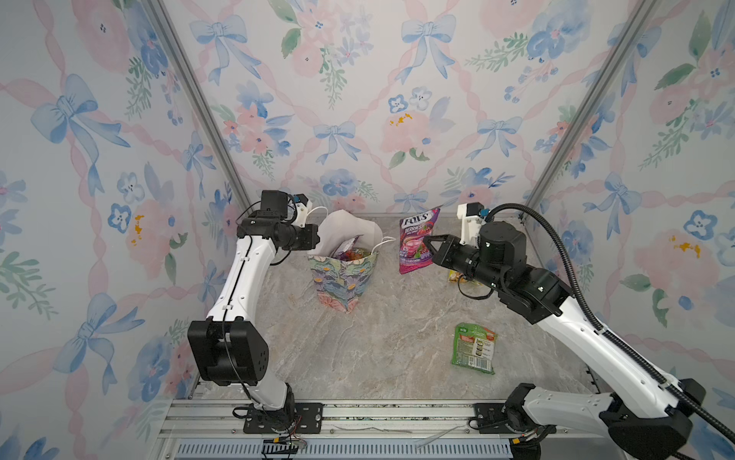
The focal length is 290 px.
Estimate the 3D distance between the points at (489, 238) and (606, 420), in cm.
35.7
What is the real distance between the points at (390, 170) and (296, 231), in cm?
53.3
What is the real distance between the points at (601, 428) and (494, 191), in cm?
88.7
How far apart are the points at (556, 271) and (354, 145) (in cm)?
88.0
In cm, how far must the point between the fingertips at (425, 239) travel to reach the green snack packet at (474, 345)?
42.8
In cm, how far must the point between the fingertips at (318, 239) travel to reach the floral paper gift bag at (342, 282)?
14.3
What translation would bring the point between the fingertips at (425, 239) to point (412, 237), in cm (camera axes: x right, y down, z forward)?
-2.4, -0.6, 3.7
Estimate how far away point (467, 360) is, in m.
0.842
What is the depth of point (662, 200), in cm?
66.7
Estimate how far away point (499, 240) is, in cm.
46.1
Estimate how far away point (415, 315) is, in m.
0.949
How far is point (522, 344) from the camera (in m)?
0.883
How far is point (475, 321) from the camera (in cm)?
93.6
